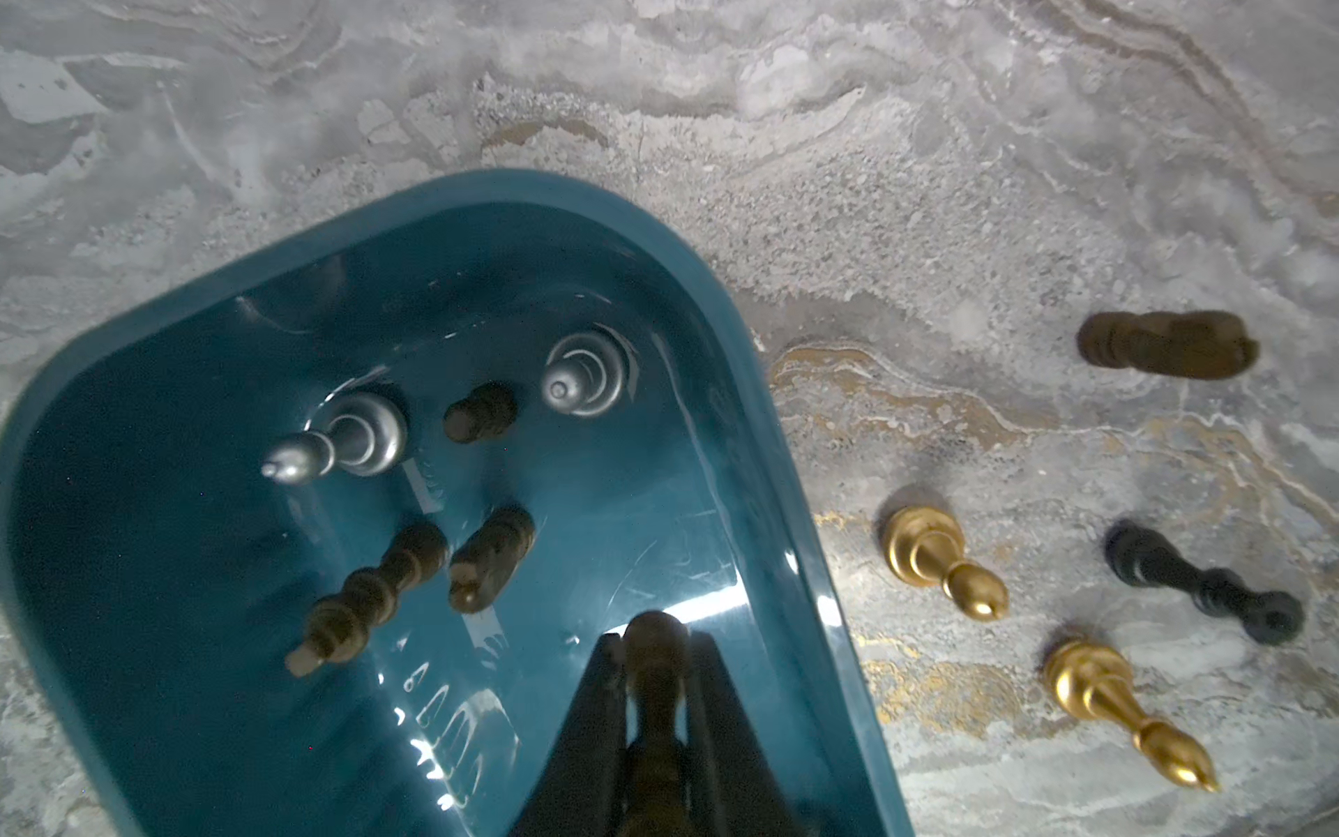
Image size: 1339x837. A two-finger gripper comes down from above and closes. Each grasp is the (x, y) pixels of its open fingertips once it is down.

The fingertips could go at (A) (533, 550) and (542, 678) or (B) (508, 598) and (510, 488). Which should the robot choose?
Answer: B

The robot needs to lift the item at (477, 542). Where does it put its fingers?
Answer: [[503, 475], [506, 609]]

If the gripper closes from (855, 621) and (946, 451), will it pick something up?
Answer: No

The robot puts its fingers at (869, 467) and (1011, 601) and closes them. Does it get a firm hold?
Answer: Yes

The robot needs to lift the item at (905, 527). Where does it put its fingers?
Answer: [[889, 508], [986, 565]]

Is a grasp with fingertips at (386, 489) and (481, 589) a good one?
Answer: No

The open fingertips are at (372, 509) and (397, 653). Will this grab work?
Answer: Yes

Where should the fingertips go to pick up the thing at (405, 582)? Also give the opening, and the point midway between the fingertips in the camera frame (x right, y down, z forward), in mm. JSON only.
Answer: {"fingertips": [[342, 531], [434, 631]], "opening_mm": 39, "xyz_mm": [-81, 52, 140]}

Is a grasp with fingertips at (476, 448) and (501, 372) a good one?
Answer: Yes

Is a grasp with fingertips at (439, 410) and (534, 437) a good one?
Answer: Yes

